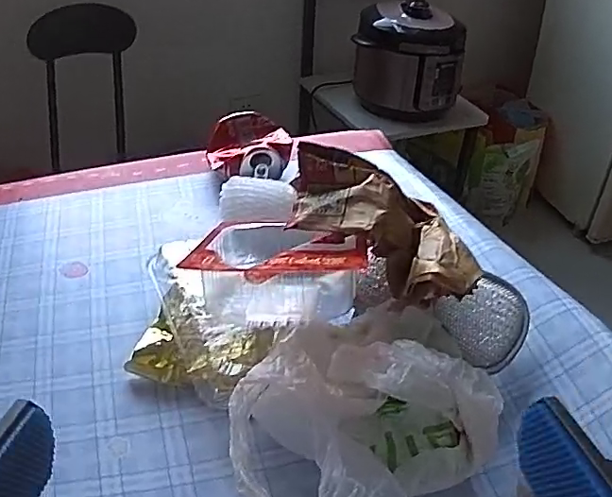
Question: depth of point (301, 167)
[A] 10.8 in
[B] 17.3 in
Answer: [B]

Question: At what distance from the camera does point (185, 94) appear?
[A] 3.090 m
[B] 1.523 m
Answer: [B]

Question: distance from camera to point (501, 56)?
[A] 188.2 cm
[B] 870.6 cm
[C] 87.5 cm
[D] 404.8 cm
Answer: [A]

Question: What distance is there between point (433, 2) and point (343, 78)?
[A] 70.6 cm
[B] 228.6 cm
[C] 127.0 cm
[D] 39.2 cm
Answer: [D]

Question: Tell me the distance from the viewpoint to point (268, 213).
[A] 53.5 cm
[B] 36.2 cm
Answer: [A]

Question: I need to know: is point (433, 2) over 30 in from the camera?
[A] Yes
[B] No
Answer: [A]

